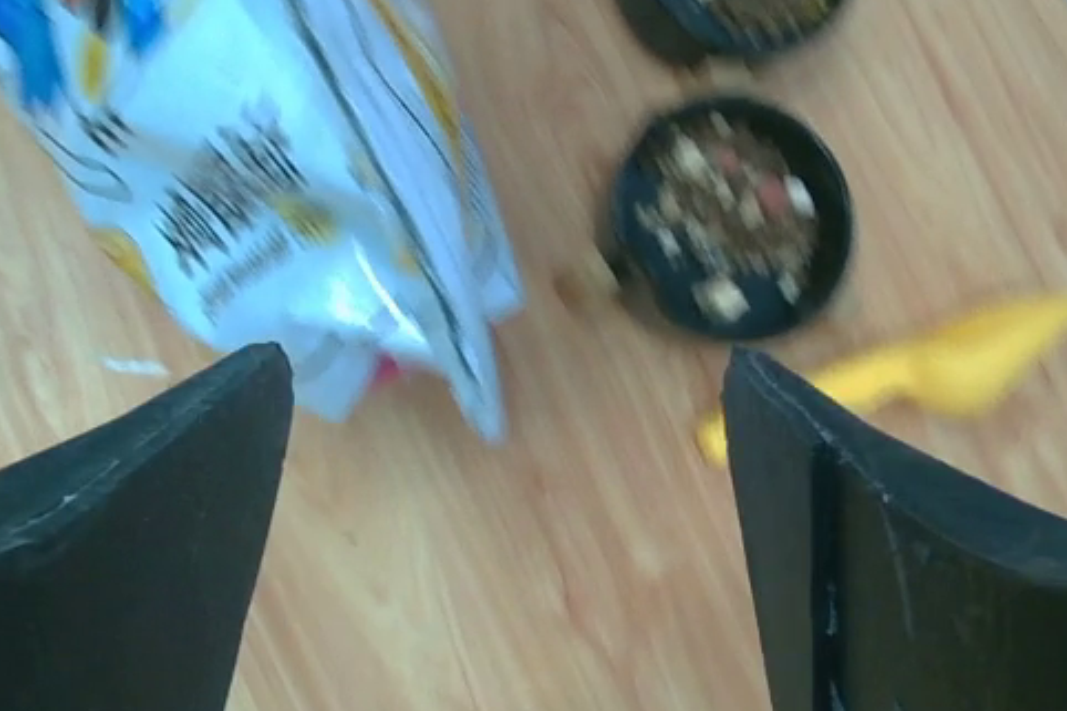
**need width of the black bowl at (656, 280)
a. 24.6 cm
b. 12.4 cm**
b.

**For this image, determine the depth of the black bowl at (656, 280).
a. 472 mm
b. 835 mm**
a.

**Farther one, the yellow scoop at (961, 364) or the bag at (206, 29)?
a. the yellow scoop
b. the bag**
a.

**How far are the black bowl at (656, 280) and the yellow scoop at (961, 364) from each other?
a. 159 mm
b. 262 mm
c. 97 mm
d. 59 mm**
a.

